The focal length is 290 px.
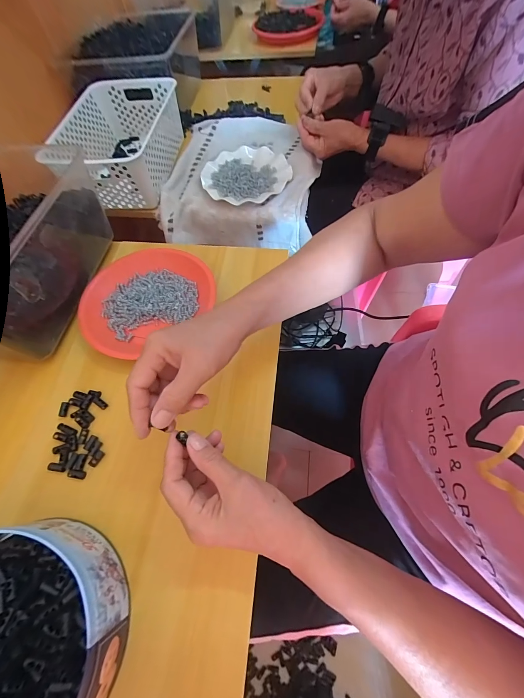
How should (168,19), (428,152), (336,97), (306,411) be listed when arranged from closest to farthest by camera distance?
(306,411), (428,152), (336,97), (168,19)

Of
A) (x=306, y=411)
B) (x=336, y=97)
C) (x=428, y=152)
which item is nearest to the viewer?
(x=306, y=411)

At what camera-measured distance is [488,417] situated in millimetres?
182

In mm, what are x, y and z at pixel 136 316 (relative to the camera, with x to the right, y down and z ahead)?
(-187, -49, 431)

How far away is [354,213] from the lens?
0.346 meters

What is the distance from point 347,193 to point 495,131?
20.14 inches

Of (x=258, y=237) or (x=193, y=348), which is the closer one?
(x=193, y=348)

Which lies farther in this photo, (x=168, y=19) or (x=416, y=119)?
(x=168, y=19)

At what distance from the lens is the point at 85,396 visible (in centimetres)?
37.8

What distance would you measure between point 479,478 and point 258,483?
0.157 m

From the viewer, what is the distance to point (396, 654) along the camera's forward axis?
21.4cm

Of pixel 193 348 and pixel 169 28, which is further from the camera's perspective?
pixel 169 28

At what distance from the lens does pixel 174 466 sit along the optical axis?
24.8 cm

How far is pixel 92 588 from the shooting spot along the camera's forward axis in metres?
0.241

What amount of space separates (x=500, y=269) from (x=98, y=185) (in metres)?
0.653

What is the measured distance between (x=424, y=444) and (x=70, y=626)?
13.85 inches

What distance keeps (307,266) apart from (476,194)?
0.498 ft

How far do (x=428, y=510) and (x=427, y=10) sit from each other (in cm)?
75.8

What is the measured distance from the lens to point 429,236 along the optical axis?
29.0 cm

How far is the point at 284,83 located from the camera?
2.760ft

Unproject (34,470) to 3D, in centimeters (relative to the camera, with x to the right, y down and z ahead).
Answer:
(-26.3, 14.1, 33.5)

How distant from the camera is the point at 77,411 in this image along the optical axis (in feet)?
1.217

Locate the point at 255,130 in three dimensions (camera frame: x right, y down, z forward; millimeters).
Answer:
(-16, -537, 711)
